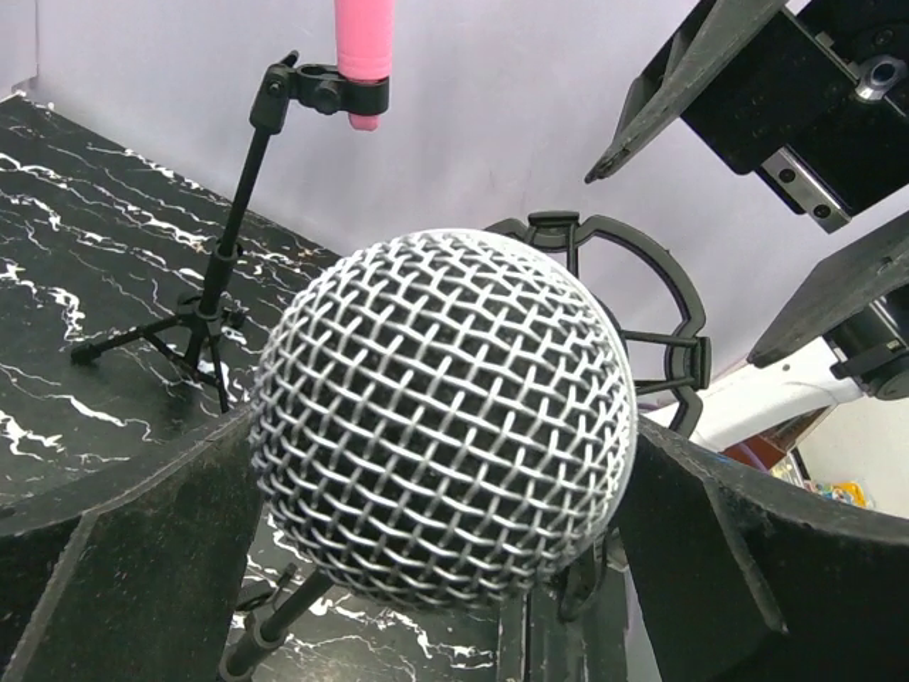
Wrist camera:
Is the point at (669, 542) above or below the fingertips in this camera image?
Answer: The point at (669, 542) appears below the fingertips in the camera image.
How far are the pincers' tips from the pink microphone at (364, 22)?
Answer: Something like 26.1 centimeters.
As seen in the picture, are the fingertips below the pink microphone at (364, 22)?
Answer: Yes.
